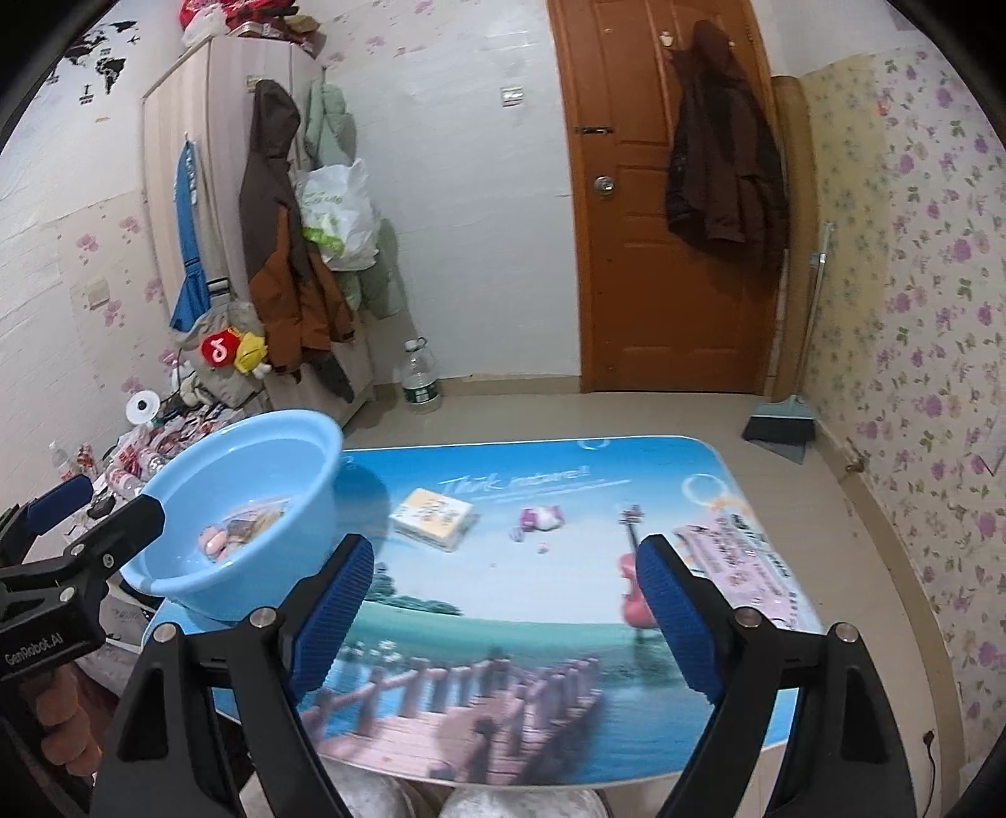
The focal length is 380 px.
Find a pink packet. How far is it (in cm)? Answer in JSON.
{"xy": [739, 560], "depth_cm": 25.7}
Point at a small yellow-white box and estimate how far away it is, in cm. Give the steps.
Position in the image: (432, 518)
Endpoints: (397, 507), (468, 530)
Size in pixels = sqrt((468 - 397)**2 + (530 - 507)**2) = 75 px
True size ~ 6.9 cm
Distance from the camera = focal length * true size / size in pixels = 380 * 6.9 / 75 = 35.0 cm
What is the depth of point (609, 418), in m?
1.538
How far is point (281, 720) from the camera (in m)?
0.040
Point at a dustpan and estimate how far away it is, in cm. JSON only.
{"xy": [780, 428], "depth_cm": 118.3}
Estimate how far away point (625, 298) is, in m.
1.461
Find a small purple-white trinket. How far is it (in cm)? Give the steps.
Position in the image: (541, 520)
Endpoints: (519, 519), (564, 519)
Size in pixels = 564 - 519 = 45 px
True size ~ 4.0 cm
Distance from the camera = focal length * true size / size in pixels = 380 * 4.0 / 45 = 33.8 cm
